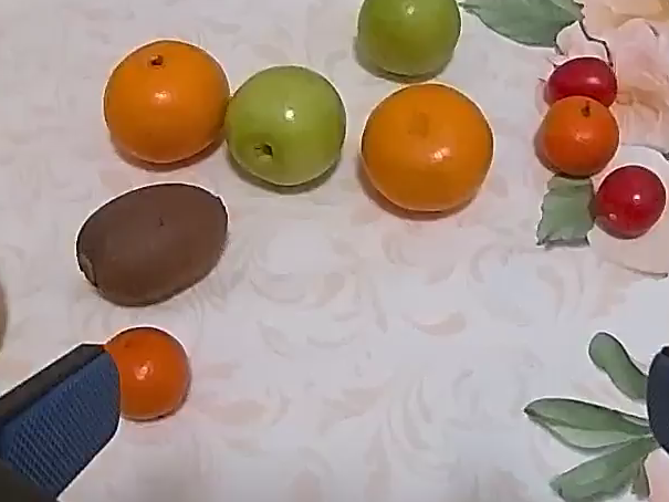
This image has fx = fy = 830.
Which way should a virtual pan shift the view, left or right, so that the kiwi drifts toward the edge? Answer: right
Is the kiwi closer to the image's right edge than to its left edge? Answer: no
